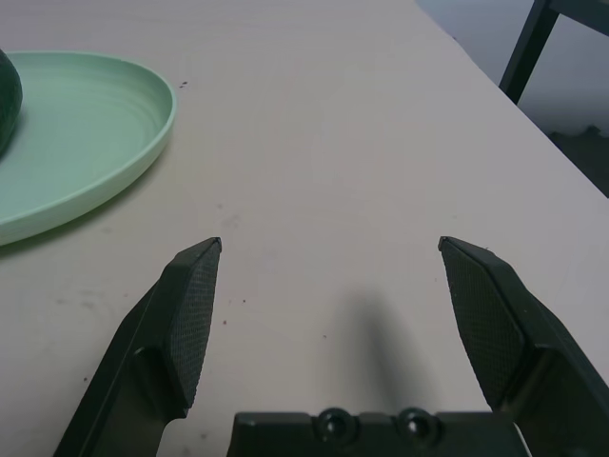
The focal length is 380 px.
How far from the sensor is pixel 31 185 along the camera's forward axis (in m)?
0.193

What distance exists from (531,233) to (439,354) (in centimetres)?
9.3

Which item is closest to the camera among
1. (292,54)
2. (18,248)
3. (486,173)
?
(18,248)

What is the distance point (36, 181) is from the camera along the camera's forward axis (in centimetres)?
19.6

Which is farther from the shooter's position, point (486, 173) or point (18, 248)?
point (486, 173)

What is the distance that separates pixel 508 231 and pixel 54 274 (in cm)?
21.6

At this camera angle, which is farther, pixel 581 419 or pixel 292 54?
pixel 292 54

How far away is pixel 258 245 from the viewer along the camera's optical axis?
180 mm

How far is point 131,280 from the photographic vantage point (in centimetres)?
16.2

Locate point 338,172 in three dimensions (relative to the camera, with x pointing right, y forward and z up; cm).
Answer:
(2.3, 22.0, 3.2)

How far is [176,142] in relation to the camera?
233mm

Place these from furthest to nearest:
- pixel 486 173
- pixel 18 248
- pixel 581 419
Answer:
pixel 486 173
pixel 18 248
pixel 581 419

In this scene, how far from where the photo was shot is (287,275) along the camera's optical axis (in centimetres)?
16.7

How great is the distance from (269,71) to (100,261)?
0.699 ft

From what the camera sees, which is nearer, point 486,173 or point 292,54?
point 486,173

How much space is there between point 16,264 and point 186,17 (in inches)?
12.67

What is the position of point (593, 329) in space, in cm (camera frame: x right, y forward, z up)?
(12.1, 15.2, -4.2)

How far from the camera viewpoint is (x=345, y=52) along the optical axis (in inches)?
13.60

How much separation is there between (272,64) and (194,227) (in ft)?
0.646

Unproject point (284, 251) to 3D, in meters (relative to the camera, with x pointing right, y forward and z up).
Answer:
(-0.007, 0.177, -0.011)

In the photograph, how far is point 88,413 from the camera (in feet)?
0.211

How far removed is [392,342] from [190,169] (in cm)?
14.3

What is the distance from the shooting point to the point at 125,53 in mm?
317
